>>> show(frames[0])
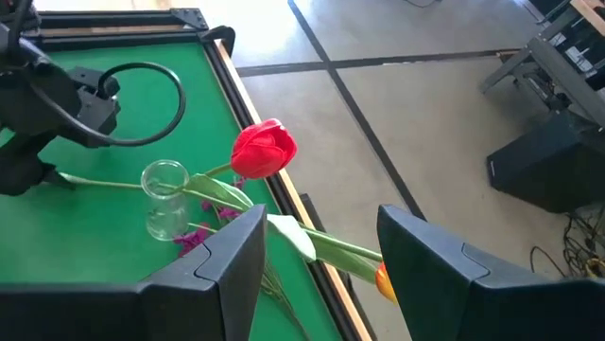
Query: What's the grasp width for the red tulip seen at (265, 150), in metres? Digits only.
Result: 0.043
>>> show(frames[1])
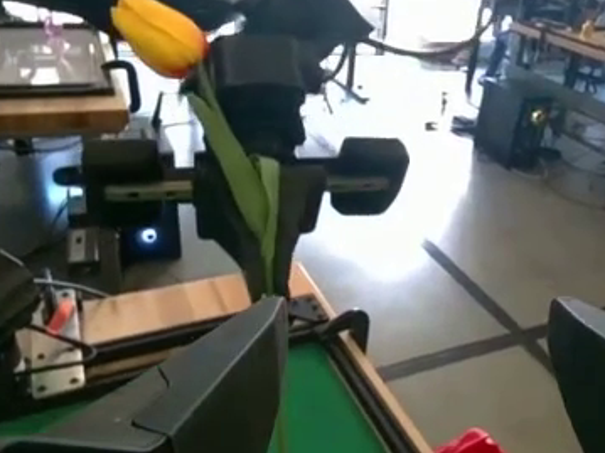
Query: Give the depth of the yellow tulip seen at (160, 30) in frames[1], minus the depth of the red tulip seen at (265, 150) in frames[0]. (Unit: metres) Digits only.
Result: 0.083
